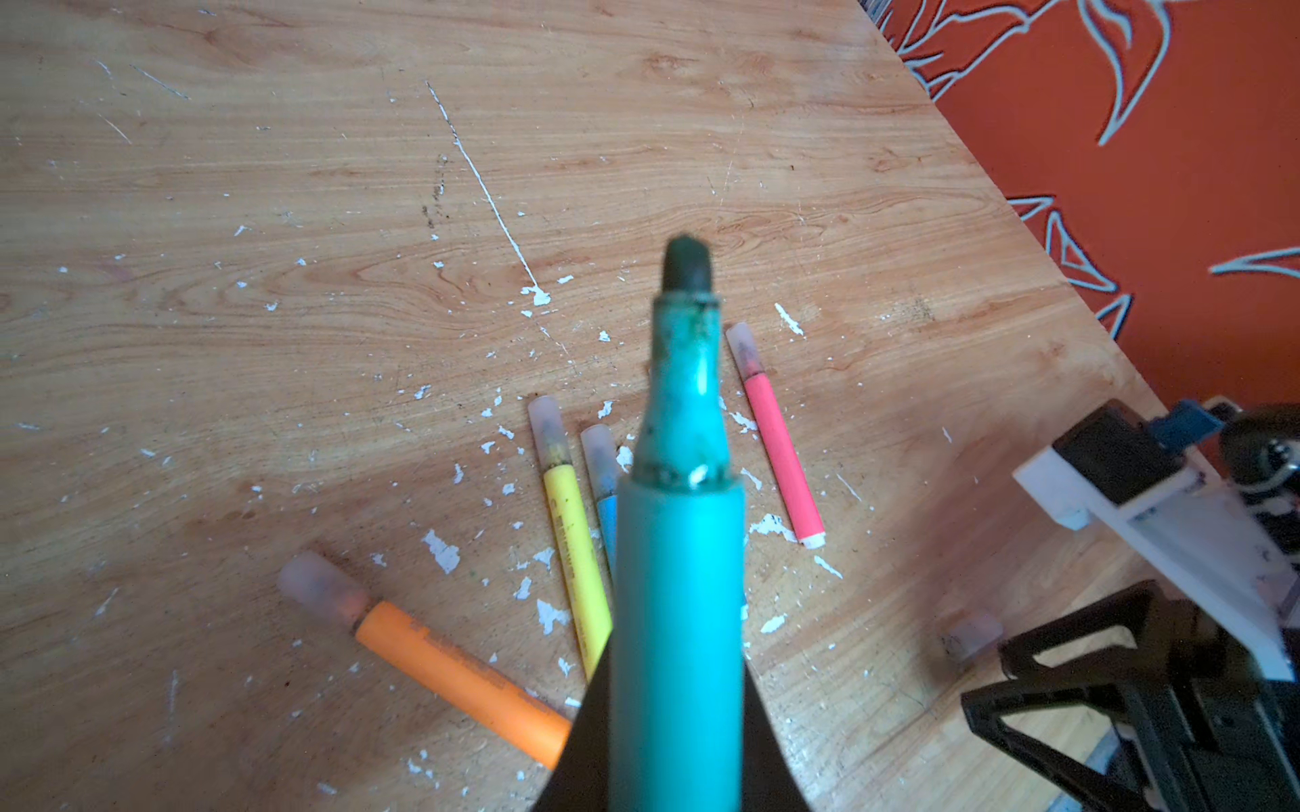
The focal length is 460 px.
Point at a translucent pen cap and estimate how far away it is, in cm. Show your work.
Pixel: (598, 438)
Opposite edges: (594, 425), (609, 495)
Span in pixels = sqrt((609 - 594)^2 + (495 - 425)^2) = 72 px
True span: about 3.6 cm
Distance from the camera = focal length * true span / span in pixels = 460 * 3.6 / 72 = 23.0 cm
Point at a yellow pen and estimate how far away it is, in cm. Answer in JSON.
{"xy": [589, 601], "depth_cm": 20.3}
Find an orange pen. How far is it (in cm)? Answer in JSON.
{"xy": [313, 582], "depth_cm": 17.5}
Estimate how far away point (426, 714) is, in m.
0.180
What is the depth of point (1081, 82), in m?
0.499
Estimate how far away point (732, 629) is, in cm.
4.9
